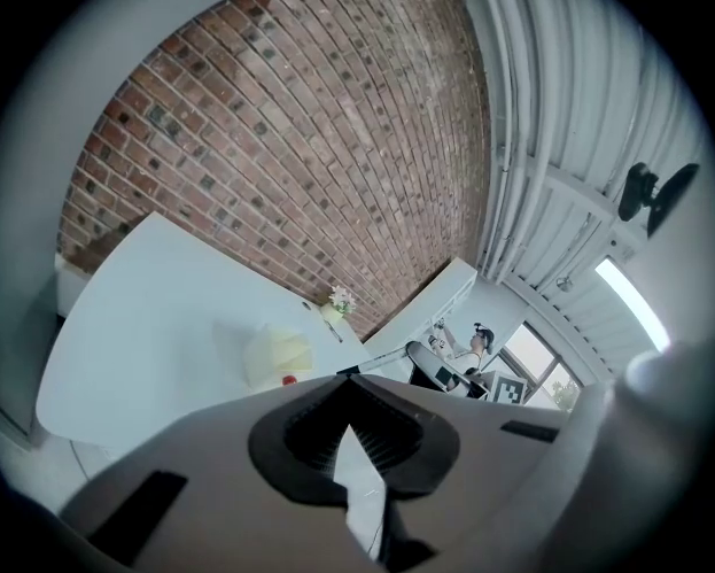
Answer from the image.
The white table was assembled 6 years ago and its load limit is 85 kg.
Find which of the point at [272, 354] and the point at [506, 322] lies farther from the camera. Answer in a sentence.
The farther one is the point at [506, 322].
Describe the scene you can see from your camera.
You are looking through a fisheye lens at a room with a brick wall, a white ceiling with exposed pipes and a bright light. A white table holds a pale yellow object, a small red item and white flowers. A person wearing a dark cap is in the background near a window.
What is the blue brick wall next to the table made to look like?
The brick wall isn't blue; it is mostly reddish-brown.
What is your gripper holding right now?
Your gripper doesn't appear to be holding anything that can be made out clearly.
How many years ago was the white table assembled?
6 years ago
